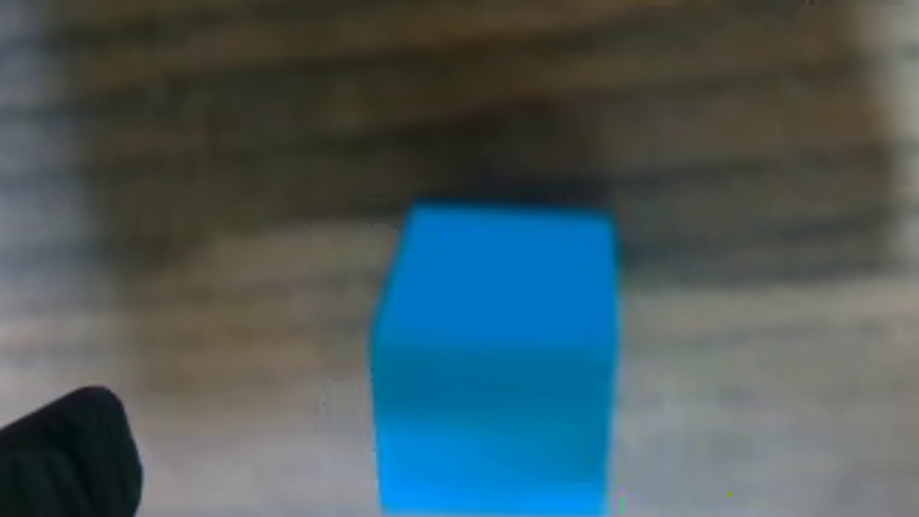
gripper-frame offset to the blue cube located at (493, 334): 10 mm to the left / 12 mm up / 4 mm forward
